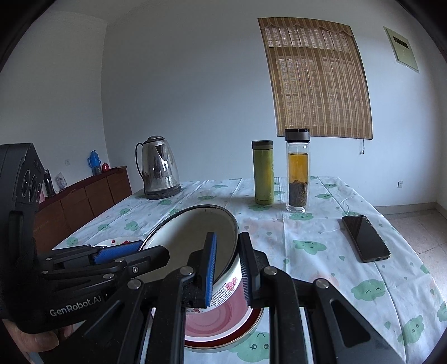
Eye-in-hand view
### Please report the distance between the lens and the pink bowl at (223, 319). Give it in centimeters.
about 16.9 centimeters

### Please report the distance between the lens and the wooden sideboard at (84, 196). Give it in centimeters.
about 154.7 centimeters

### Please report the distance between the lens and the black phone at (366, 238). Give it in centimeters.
about 25.8 centimeters

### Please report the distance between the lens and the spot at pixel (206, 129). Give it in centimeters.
about 177.3 centimeters

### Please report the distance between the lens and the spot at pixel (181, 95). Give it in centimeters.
about 169.1 centimeters

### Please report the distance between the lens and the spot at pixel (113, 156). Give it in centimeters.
about 227.2 centimeters

